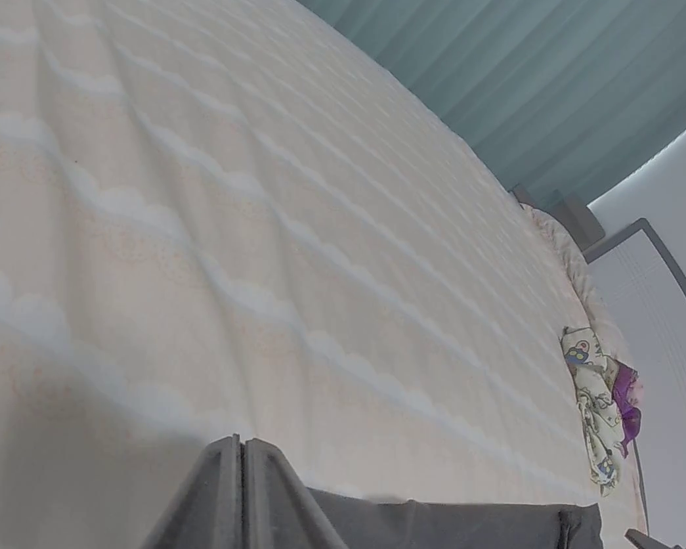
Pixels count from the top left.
In the actual world, point [379, 170] is how far from point [13, 410]? Measure in cm. Digits only.
40.9

How far away does point [448, 75] sit from the point where this was shot? Measure in cm. Digits only.
135.1

Range to point [436, 289]? Measure in cm. Digits only.
34.7

Quick sanity check: point [379, 170] more than 60 centimeters out from the camera? (Y/N)
N

Judging by depth only, is point [13, 410] nearer to the viewer than point [419, 56]? (Y/N)
Y

What's the camera depth reading for point [219, 425]? Measure in cm. Digits only.
12.5

the depth at point [109, 490]? Measure in cm. Digits only.
8.4

